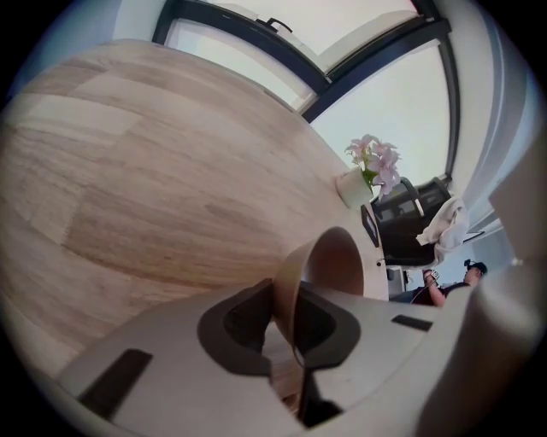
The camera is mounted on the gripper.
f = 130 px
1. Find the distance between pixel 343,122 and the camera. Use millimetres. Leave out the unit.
633
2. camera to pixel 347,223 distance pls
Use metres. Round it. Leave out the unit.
0.31
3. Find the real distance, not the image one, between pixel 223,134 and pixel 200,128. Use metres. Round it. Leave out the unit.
0.03
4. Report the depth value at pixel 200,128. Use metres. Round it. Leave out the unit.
0.13
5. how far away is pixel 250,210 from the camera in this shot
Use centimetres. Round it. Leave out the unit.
14
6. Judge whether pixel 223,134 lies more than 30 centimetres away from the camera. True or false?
false
